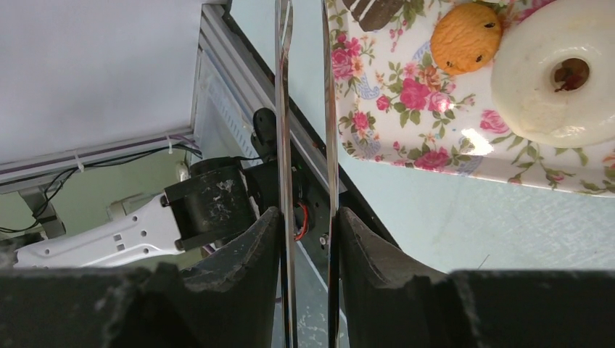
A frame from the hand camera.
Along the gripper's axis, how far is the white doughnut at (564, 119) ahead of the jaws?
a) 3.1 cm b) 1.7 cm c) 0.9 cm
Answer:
a) 3.1 cm
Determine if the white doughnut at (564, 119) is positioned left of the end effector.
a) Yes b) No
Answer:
b) No
